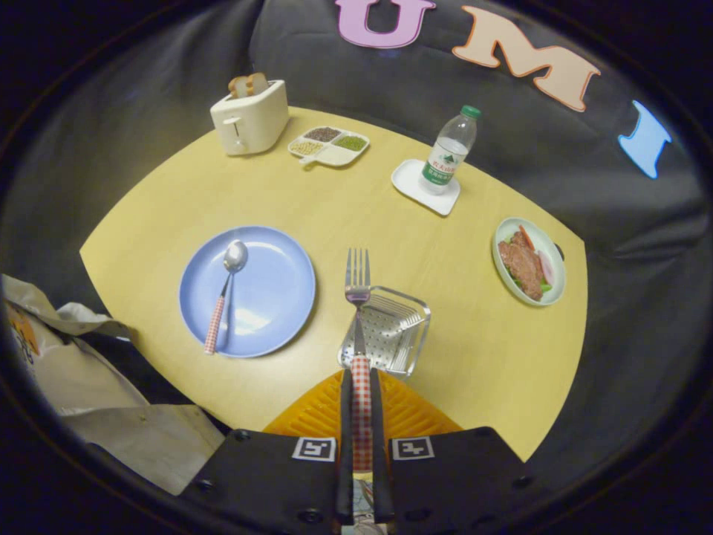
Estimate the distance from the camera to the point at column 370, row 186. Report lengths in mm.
449 millimeters.
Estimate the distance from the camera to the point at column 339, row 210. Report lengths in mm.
420 millimeters.
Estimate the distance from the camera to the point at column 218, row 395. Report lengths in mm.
269 millimeters.
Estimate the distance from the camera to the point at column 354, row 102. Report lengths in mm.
569 millimeters.
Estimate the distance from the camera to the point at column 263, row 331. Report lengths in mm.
312 millimeters.
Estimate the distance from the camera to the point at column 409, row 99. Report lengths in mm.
486 millimeters.
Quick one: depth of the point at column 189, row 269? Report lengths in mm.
316 millimeters.
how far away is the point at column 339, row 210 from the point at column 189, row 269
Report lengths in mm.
278 millimeters.
